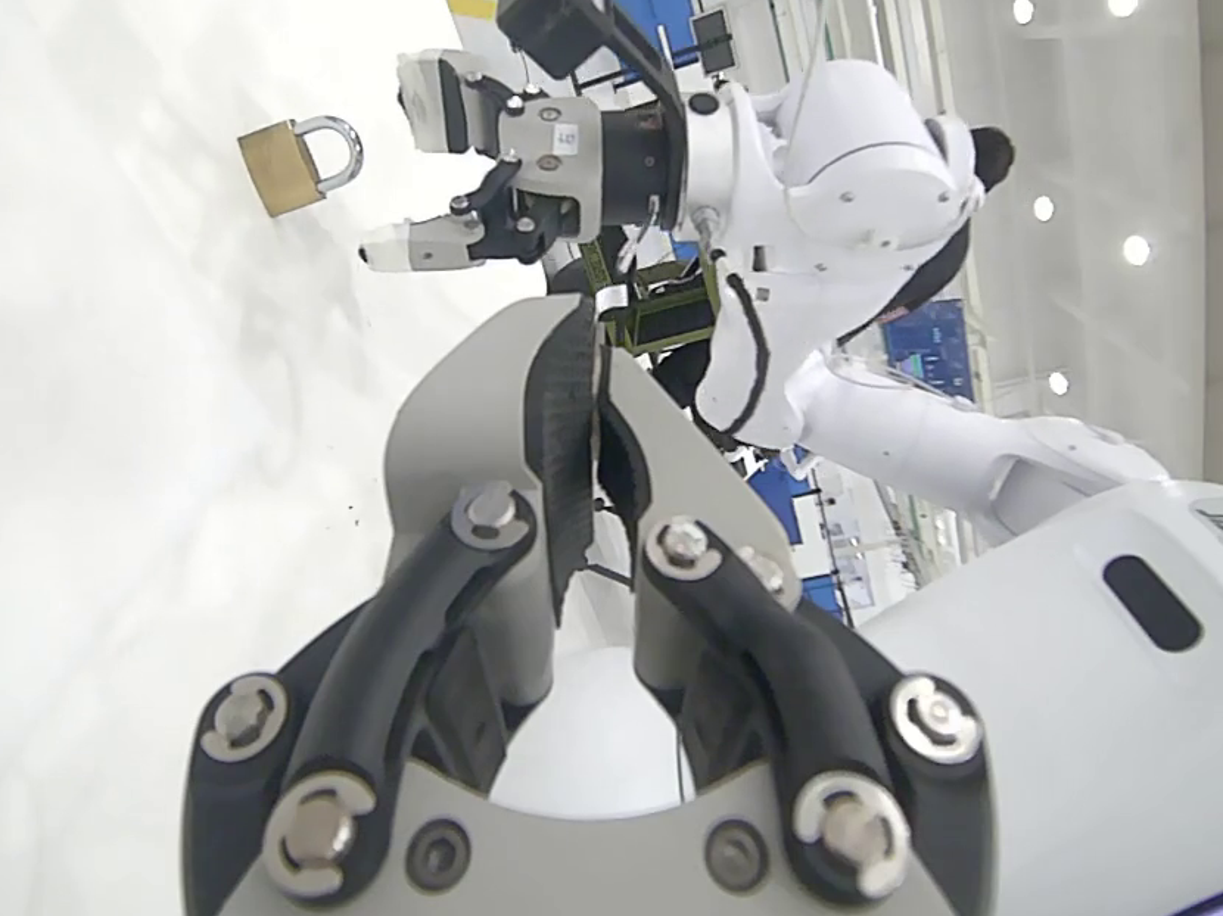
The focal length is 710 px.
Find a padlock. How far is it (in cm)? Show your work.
Pixel: (286, 164)
Edge pixels: (292, 119), (319, 200)
Apparent size = sqrt((319 - 292)**2 + (200 - 119)**2) = 85 px
Physical size ~ 4.3 cm
Distance = focal length * physical size / apparent size = 710 * 4.3 / 85 = 35.9 cm
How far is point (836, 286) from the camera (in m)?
0.383
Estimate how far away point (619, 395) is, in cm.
12.0
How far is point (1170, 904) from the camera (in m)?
0.277
